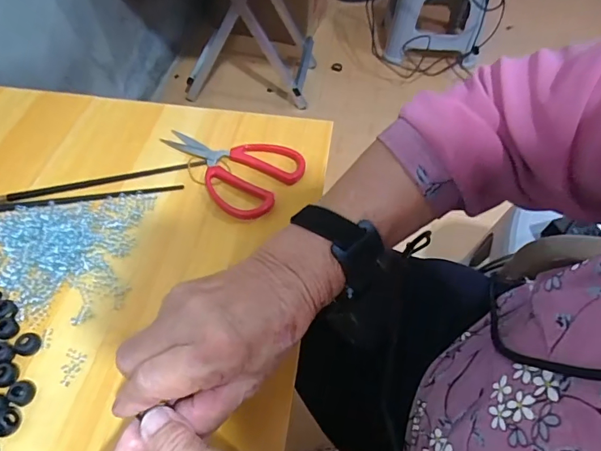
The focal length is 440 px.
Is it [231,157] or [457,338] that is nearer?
[457,338]

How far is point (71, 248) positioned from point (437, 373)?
0.35m

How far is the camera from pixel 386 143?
32.0cm

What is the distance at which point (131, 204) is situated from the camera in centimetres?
43.7

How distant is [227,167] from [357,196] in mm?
207

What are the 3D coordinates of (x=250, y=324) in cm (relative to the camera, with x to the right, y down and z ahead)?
(-2.9, 5.7, 25.2)

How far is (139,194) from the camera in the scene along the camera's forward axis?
44.4 cm

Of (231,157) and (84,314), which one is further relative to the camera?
(231,157)

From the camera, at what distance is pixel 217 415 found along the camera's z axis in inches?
10.29

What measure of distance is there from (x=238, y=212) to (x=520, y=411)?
275 mm

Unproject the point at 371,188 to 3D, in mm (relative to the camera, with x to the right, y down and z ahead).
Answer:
(50, -26, 317)

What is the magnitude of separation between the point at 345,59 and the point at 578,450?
1513 millimetres

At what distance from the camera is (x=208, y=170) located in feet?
1.54

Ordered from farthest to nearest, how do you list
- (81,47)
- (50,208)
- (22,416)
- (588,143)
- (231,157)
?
(81,47) > (231,157) > (50,208) > (22,416) > (588,143)

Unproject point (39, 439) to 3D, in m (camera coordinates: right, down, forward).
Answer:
(-0.185, 0.151, 0.306)

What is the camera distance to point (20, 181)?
1.601 ft

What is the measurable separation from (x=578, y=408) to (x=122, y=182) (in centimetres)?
42.2

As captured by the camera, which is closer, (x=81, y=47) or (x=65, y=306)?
(x=65, y=306)

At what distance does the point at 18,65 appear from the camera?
0.79 metres

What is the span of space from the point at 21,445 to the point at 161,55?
1.31 metres

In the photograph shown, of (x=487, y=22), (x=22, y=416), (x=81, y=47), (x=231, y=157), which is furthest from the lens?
(x=487, y=22)

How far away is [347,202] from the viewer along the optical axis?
312 mm

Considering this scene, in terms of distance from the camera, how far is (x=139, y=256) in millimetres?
400
